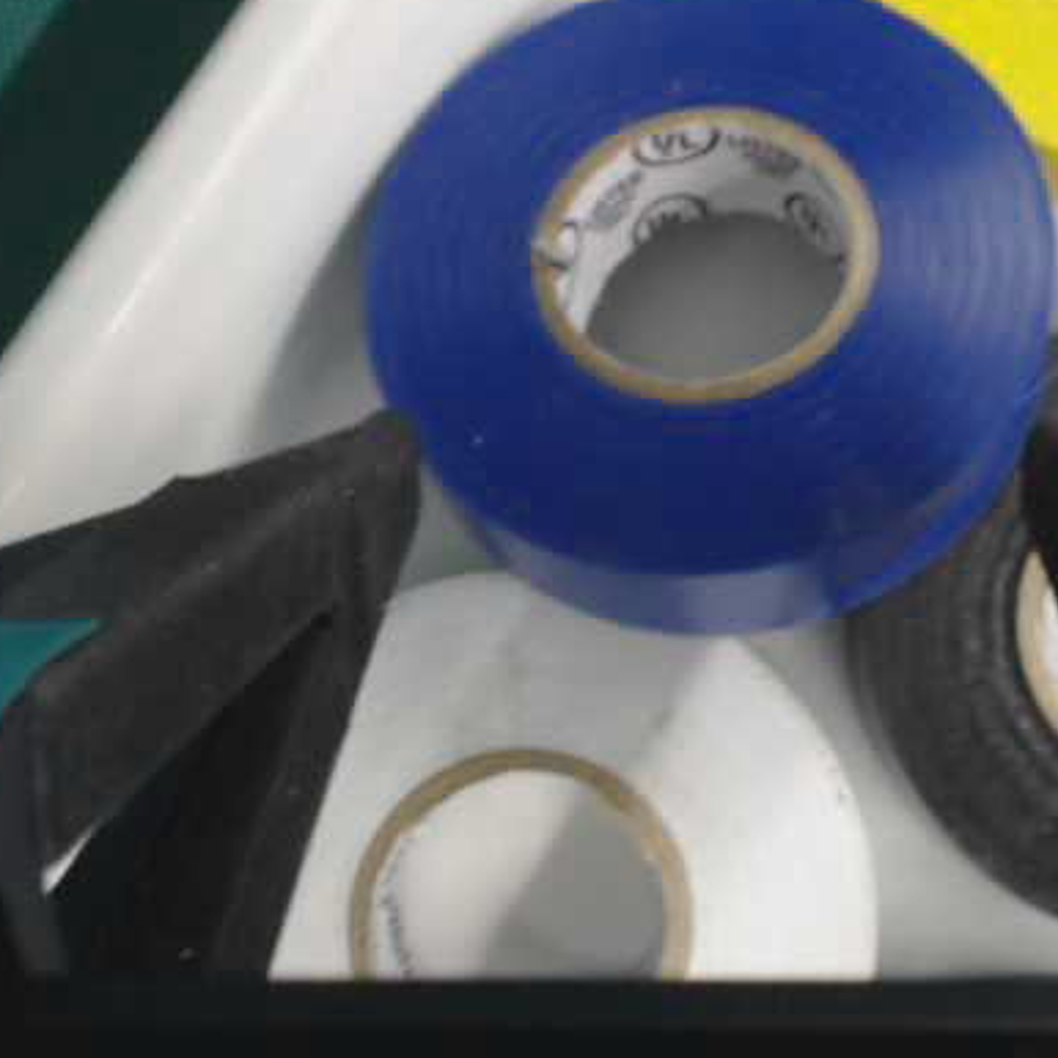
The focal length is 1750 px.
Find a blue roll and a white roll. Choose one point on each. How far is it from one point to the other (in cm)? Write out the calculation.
Blue roll: at (765, 496), depth ≈ 17.0 cm
White roll: at (570, 795), depth ≈ 20.7 cm
Gap in the image plane ≈ 4.3 cm
Depth gap = 20.7 - 17.0 = 3.7 cm
Total distance = √(gap in the image plane² + depth gap²) = √(4.3² + 3.7²) = 5.7 cm
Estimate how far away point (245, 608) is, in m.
0.123
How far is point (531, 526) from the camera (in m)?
0.172
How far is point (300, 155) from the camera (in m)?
0.183
